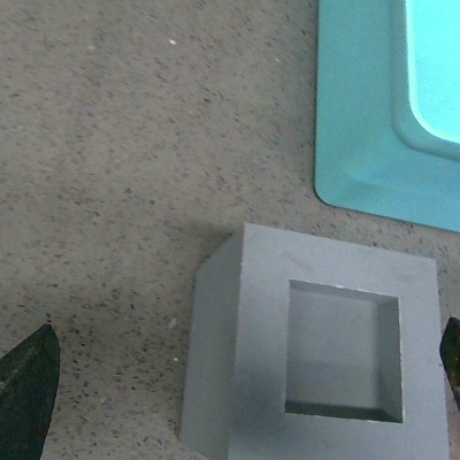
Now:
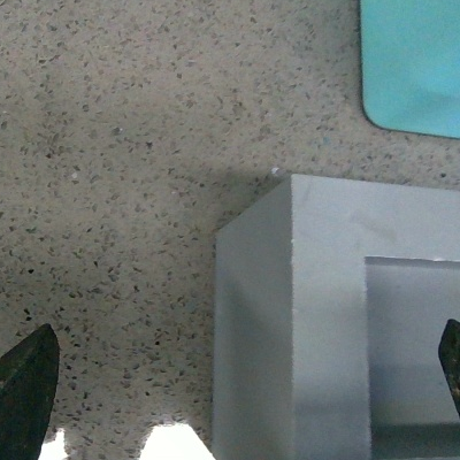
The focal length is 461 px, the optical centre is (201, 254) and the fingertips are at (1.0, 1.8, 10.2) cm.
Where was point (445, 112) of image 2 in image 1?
[376, 202]
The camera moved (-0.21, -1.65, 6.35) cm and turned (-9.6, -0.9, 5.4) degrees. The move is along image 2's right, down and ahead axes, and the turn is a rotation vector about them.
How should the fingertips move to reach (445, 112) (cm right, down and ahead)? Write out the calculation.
Same point in image 1: (376, 202)
Lens distortion: small
With the camera's turn undone = (376, 202) rotated by (9.6, 0.9, -5.4) degrees = (381, 103)
Shift in x = 381 - 445 = -64 px
Pixels from centre = 381 - 201 = 180 px
Depth = (focal length * move right - pixels from centre * move ahead) / shift = (461 * (-0.21) - 180 * 6.35) / (-64) = (-96.81 - 1143) / (-64) = -1239.81 / (-64) = 19.4 cm
Right of the camera ≈ 10.4 cm
Down from the camera ≈ -6.1 cm
From the fingertips = (right, down, depth) - fingertips = (10.4, -6.1, 19.4) - (1.0, 1.8, 10.2) = (9.4, -7.9, 9.2) cm
Between the fingers? no
